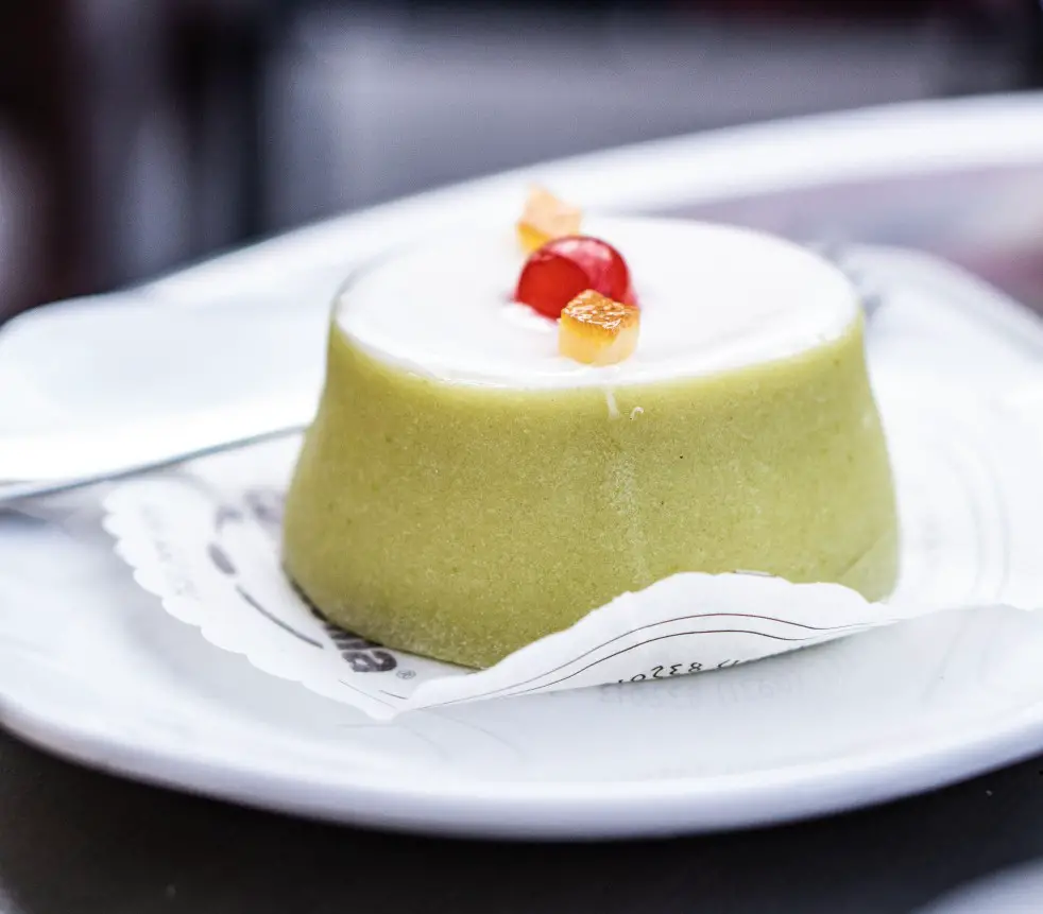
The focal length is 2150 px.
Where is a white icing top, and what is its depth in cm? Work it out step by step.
Position in the image: (671, 286)
Edge pixels: (336, 315), (854, 294)
Span in the image = sqrt((854 - 336)^2 + (315 - 294)^2) = 518 px
Real span ≈ 6.9 cm
Distance from the camera = focal length * real span / span in the image = 2150 * 6.9 / 518 = 28.6 cm
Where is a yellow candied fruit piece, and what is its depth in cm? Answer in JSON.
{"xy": [598, 329], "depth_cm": 26.5}
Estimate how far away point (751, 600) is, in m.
0.25
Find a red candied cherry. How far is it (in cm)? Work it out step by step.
Position in the image: (573, 274)
Edge pixels: (518, 281), (626, 266)
Span in the image = sqrt((626 - 518)^2 + (281 - 266)^2) = 109 px
Real span ≈ 1.4 cm
Distance from the camera = focal length * real span / span in the image = 2150 * 1.4 / 109 = 27.6 cm
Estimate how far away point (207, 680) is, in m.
0.25
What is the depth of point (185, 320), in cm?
35.3
